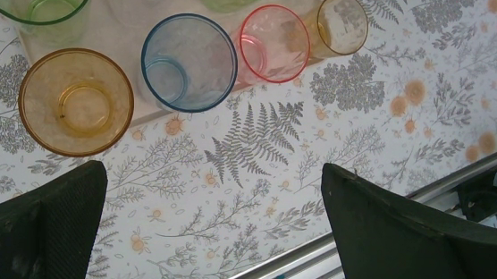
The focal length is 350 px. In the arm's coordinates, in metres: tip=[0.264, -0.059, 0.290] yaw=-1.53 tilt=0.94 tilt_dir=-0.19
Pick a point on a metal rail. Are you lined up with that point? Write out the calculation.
Metal rail: pixel (302, 276)
Spot straight below the gripper: (144, 149)
Gap right in the picture ≈ 0.220 m
Gap up in the picture ≈ -0.179 m
Picture right, in the arm's axes = (cos(yaw), sin(yaw)) = (cos(-1.53), sin(-1.53)) = (0.041, -0.999)
Picture up, in the arm's axes = (-sin(yaw), cos(yaw)) = (0.999, 0.041)
Move = gap right × picture right + gap up × picture up = 0.220 × (0.041, -0.999) + (-0.179) × (0.999, 0.041) = (-0.170, -0.227) m
Target = tip + move = (0.264, -0.059) + (-0.170, -0.227) = (0.094, -0.286) m
Length of the move = √((-0.170)² + (-0.227)²) = 0.284 m
Lined up (within 0.02 m)? 0.284 ≥ 0.02, so no
